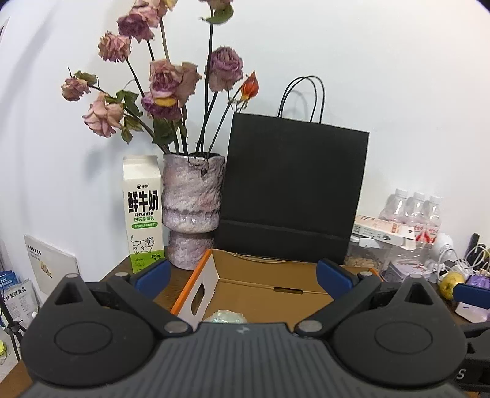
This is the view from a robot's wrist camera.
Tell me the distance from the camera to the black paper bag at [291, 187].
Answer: 39.9 centimeters.
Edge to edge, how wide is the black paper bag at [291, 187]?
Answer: 24.7 centimeters.
